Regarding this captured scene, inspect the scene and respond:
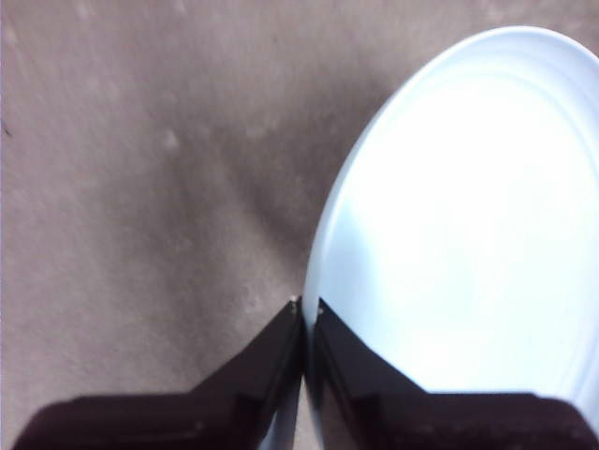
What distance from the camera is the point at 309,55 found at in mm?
391

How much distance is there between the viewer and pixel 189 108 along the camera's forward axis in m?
0.371

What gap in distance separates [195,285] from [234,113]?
15.2 centimetres

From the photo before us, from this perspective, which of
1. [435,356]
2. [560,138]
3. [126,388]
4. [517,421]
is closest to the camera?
[517,421]

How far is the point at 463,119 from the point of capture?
0.169 metres

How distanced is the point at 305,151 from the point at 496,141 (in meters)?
0.207

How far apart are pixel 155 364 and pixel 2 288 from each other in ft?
0.432

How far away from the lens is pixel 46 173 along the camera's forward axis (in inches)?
13.72

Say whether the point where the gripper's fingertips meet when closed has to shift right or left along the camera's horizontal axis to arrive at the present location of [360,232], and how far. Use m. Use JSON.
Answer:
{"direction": "right", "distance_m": 0.019}

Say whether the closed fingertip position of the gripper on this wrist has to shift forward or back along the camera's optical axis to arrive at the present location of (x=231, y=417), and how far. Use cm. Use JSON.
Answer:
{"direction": "back", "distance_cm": 7.9}

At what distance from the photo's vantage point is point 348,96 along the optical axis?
1.262ft

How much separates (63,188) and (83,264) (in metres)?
0.066

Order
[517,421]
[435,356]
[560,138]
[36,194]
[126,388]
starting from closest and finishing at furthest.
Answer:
[517,421] → [435,356] → [560,138] → [126,388] → [36,194]

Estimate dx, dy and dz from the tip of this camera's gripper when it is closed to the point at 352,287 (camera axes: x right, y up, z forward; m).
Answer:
(0.016, 0.005, 0.017)

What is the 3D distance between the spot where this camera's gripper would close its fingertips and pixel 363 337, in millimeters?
34

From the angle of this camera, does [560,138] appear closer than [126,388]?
Yes

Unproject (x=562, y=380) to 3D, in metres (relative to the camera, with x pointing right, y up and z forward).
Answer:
(0.132, -0.080, 0.220)

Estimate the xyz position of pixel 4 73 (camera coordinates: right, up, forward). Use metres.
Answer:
(-0.261, 0.131, 0.367)

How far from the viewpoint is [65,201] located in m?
0.344

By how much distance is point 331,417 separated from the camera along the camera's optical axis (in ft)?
0.299

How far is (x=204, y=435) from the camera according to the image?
0.171ft

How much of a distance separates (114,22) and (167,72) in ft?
0.230

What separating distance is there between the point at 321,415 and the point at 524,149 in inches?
5.93

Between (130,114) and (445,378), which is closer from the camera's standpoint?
(445,378)

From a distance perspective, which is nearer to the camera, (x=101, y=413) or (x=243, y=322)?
(x=101, y=413)

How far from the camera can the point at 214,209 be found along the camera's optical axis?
0.351m

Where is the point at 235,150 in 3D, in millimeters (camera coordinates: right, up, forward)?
(-61, 64, 365)
